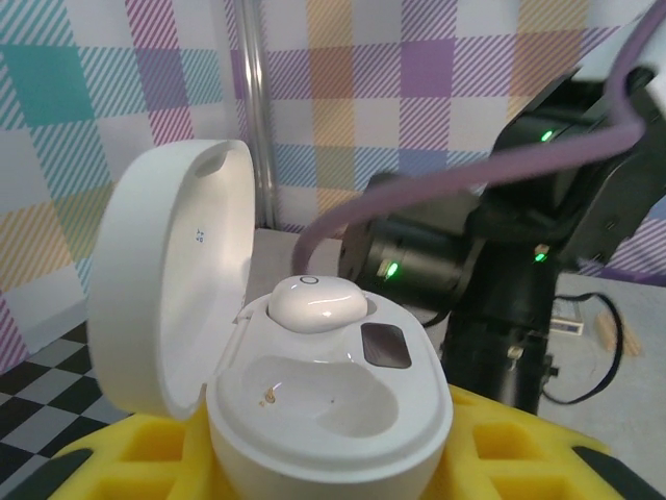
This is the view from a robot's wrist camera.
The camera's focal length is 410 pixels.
How far into the scene is the point at (541, 43), counting from the camera? -> About 23.4 in
How far into the scene is the white charging case at (331, 410), counting from the camera? -> About 2.3 in
How far into the scene is the point at (439, 24), counting from the camera? -> About 25.4 in
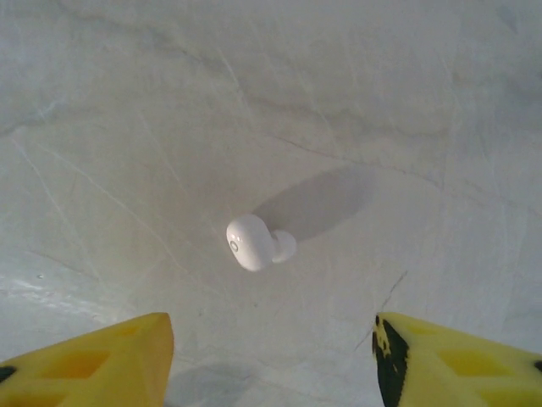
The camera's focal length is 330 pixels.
How far into the scene is the point at (132, 358), counting from the camera? -> About 2.7 in
How far into the scene is the white earbud at (252, 242), counting from the camera? -> About 4.7 in
How far into the scene is the point at (377, 393), counting from the camera? -> About 6.8 in
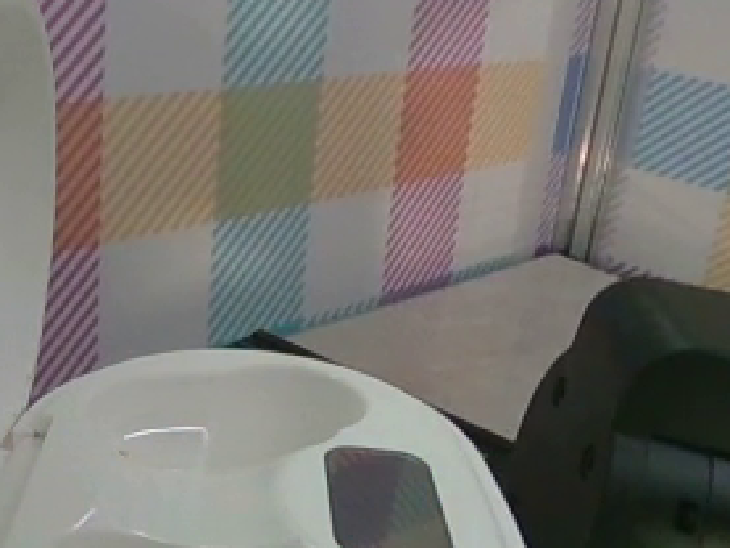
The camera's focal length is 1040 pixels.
How far into the scene is the point at (681, 90), counting from the camera? -> About 36.3 in
How far into the scene is the point at (491, 111), counting from the camera? -> About 33.8 in
How far into the scene is the point at (249, 125), counting from the camera? -> About 26.1 in
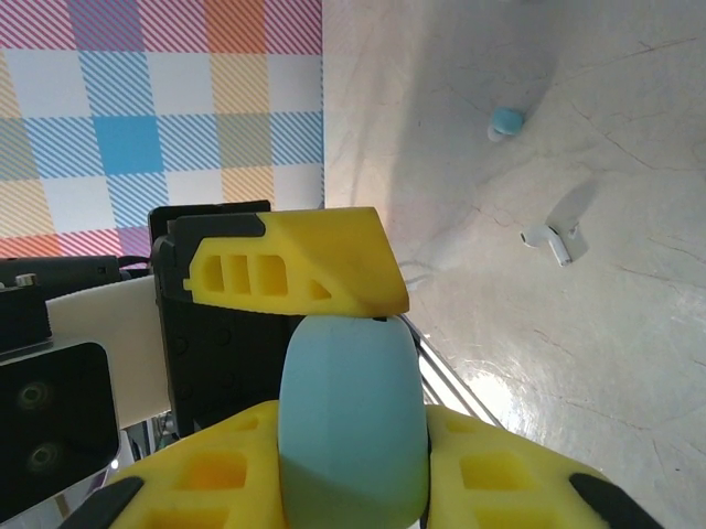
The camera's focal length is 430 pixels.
How far into the scene is the light blue earbud at (505, 121), counting from the camera? -> About 10.4 in
How far into the scene is the white stemmed earbud at (555, 235), counting from the camera? -> About 9.8 in
How far into the scene is the point at (137, 46), counting from the camera? -> About 24.2 in
